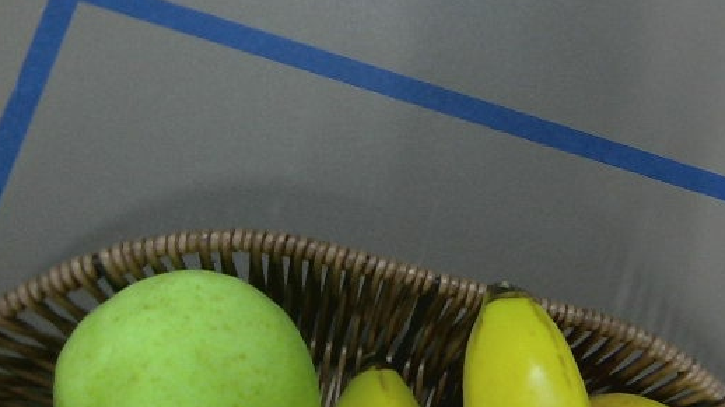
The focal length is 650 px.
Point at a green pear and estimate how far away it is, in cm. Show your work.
Pixel: (186, 392)
Opposite edges: (55, 383), (317, 383)
Size in pixels = 317 - 55 = 262 px
True size: about 6.3 cm
Distance = focal length * true size / size in pixels = 650 * 6.3 / 262 = 15.6 cm
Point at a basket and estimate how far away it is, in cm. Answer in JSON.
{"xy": [359, 305], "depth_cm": 20.7}
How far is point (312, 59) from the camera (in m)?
0.241
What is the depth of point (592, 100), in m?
0.257
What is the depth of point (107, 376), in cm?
15.0
